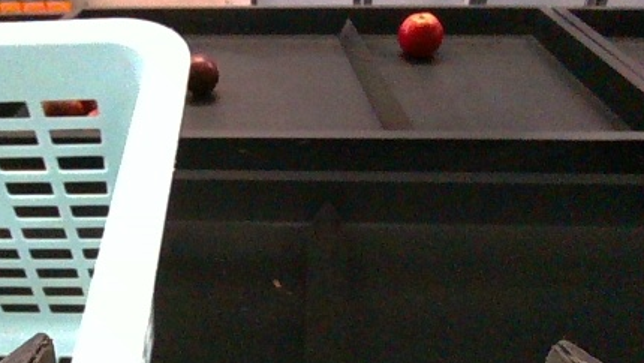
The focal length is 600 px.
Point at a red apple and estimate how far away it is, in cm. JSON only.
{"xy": [420, 33], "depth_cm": 127.9}
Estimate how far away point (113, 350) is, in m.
0.167
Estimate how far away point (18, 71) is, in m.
0.263
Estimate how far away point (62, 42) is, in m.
0.256
